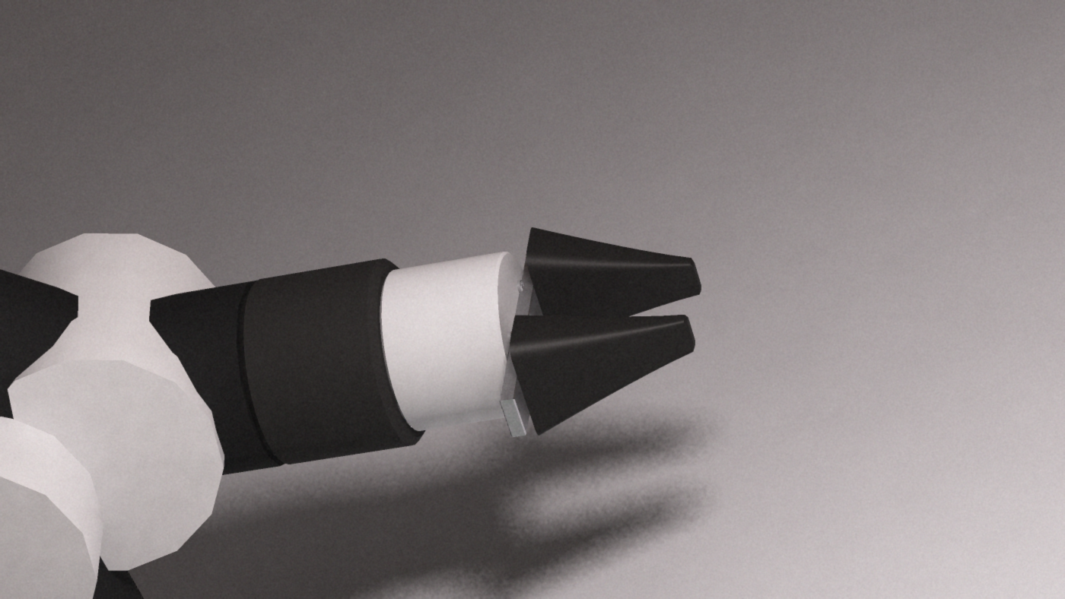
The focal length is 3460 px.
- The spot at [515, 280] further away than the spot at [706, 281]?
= No
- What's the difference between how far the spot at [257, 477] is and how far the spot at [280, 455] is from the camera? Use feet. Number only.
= 0.9
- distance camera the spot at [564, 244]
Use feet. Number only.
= 4.5
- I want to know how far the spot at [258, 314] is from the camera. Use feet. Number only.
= 4.4
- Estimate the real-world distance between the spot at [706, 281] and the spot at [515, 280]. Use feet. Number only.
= 0.9
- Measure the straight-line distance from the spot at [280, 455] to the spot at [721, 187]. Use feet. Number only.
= 1.3
